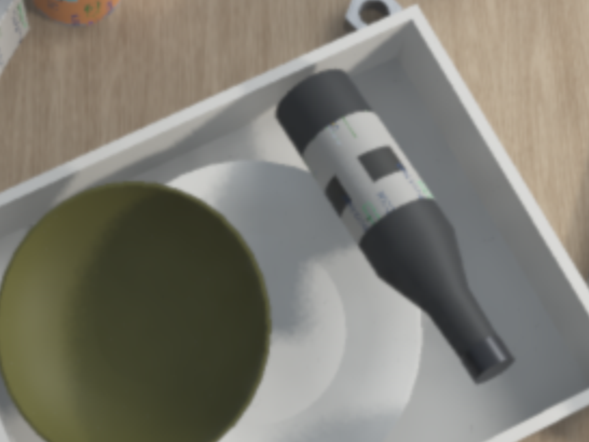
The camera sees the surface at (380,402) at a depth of 96.9 centimeters.
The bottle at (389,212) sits 90.6 centimeters from the camera.
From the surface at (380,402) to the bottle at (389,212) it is 14.5 centimeters.
